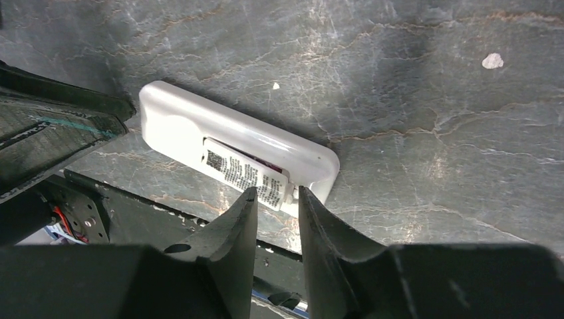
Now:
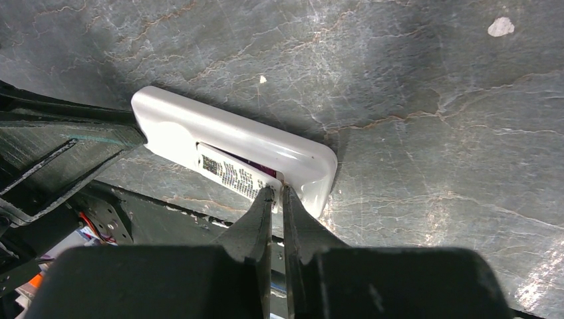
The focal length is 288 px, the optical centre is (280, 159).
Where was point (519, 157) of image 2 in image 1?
[500, 176]
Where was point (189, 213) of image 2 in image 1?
[177, 214]
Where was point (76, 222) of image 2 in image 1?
[48, 218]
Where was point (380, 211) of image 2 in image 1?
[371, 220]
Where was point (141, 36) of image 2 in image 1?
[161, 34]
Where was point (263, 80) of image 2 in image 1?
[276, 87]
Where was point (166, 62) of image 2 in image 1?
[182, 60]
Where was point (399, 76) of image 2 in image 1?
[403, 95]
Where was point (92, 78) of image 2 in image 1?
[98, 68]
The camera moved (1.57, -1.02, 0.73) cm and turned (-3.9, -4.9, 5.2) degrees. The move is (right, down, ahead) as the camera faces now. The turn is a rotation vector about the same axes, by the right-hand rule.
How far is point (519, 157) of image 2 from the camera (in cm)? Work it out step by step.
In image 1: (500, 176)
Lens distortion: small
Without the rotation = (500, 176) rotated by (3.9, 4.9, -5.2) degrees = (542, 134)
Shift in x = 542 - 519 = 23 px
Pixels from centre = 542 - 280 = 262 px
Depth = (focal length * move right - pixels from centre * move ahead) / shift = (288 * 1.57 - 262 * 0.73) / 23 = (452.16 - 191.26) / 23 = 260.9 / 23 = 11.3 cm
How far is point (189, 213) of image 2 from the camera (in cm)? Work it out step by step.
In image 1: (177, 214)
Lens distortion: small
Without the rotation = (177, 214) rotated by (3.9, 4.9, -5.2) degrees = (209, 200)
Shift in x = 209 - 189 = 20 px
Pixels from centre = 209 - 280 = -71 px
Depth = (focal length * move right - pixels from centre * move ahead) / shift = (288 * 1.57 - (-71) * 0.73) / 20 = (452.16 - (-51.83)) / 20 = 503.99 / 20 = 25.2 cm
